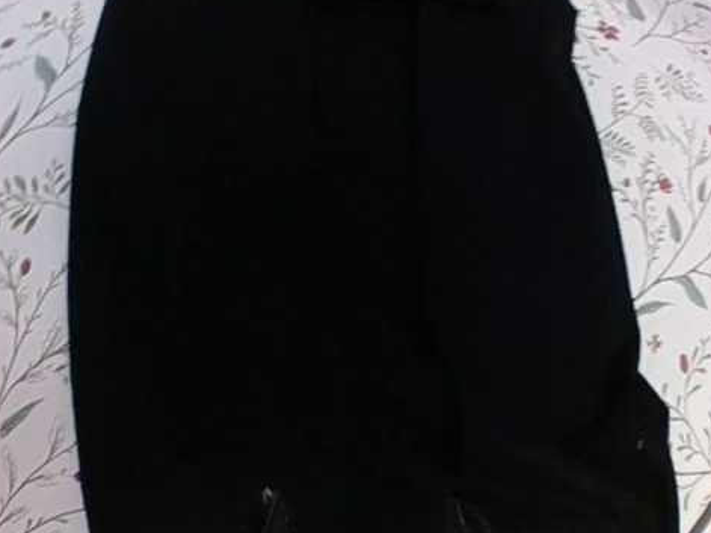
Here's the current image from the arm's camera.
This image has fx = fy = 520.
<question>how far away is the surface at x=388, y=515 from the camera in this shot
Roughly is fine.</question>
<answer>Measured from the camera, the surface at x=388, y=515 is 20 centimeters away.</answer>
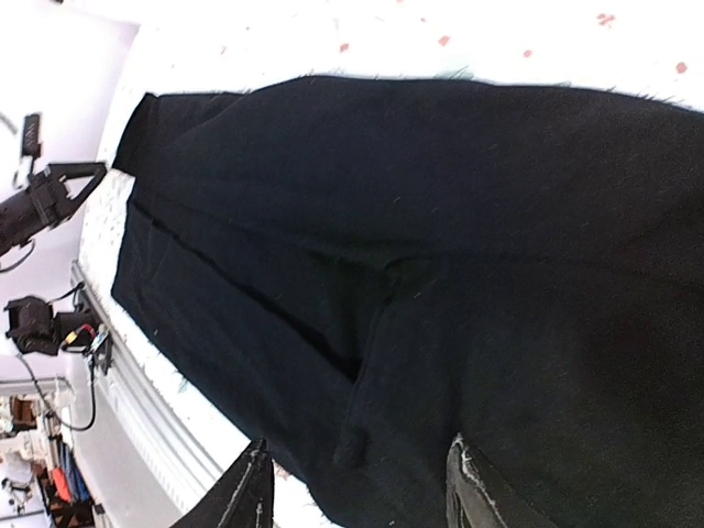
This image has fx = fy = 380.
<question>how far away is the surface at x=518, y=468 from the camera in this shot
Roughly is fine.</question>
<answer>Measured from the camera, the surface at x=518, y=468 is 15 centimeters away.</answer>
